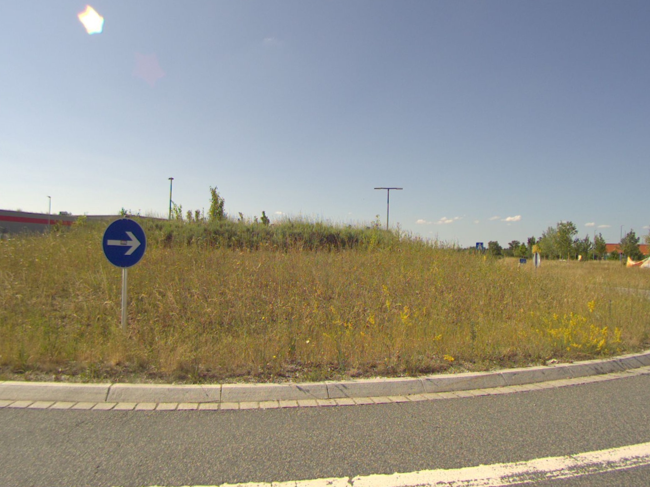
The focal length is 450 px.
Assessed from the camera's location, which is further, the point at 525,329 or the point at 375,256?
the point at 375,256

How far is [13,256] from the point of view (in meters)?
9.42

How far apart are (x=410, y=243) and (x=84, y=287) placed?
8.67 meters

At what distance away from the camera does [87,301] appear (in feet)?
22.9

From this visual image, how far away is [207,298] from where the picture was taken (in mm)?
6225

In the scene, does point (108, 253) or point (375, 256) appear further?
point (375, 256)

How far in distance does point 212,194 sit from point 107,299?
26.3 feet

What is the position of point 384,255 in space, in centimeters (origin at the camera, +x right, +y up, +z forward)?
(146, -30, 1134)

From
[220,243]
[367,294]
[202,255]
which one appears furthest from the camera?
[220,243]

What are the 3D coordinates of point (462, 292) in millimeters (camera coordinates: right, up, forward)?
(2727, -933, 9138)

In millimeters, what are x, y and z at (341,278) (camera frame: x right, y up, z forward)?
(303, -646, 8640)

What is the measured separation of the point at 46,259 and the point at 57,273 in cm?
72

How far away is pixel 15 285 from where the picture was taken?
730 cm

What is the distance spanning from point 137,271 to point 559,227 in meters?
61.5

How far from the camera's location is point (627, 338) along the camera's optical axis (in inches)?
274

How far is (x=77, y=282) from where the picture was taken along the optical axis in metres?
7.78

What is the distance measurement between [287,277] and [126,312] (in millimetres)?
2828

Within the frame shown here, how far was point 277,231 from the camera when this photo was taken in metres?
12.0

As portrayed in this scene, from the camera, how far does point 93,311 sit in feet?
21.4

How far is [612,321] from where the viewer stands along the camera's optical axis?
712cm

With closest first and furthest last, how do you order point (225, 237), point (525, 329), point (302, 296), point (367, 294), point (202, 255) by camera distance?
point (525, 329) → point (302, 296) → point (367, 294) → point (202, 255) → point (225, 237)

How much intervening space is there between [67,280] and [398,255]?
7.60 meters

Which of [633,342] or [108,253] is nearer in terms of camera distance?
[108,253]
